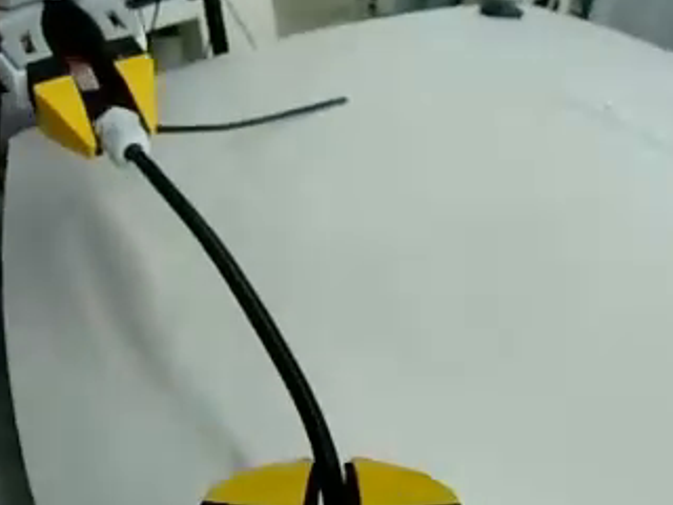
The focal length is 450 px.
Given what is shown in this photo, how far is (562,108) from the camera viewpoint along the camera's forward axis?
1.410 feet

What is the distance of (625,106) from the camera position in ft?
1.442

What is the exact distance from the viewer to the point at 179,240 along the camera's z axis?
286 millimetres

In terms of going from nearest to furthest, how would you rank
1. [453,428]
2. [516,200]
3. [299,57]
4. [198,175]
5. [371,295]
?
[453,428]
[371,295]
[516,200]
[198,175]
[299,57]

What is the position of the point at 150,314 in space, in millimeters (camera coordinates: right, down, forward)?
(-105, 36, 236)

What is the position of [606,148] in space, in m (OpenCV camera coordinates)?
(0.257, -0.097, 0.358)

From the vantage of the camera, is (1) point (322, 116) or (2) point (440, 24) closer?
(1) point (322, 116)

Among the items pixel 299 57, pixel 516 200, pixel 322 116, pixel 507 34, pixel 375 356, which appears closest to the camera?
pixel 375 356

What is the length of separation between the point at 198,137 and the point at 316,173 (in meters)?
0.146

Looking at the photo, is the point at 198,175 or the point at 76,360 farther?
the point at 198,175

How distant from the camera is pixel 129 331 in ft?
0.740

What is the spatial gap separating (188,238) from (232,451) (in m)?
0.159

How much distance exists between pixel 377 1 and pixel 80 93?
14.312ft

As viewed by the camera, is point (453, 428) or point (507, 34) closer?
point (453, 428)

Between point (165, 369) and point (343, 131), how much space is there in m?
0.271

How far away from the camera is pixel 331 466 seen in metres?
0.109

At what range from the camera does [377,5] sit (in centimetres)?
382.8

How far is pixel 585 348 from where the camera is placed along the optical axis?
0.653 feet

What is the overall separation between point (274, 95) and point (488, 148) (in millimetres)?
250

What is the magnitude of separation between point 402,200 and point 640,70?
59.3 centimetres

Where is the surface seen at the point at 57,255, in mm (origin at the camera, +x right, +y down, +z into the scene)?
(-204, 3, 282)

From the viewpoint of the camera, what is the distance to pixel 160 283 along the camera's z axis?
254 millimetres

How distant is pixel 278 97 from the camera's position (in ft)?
1.556
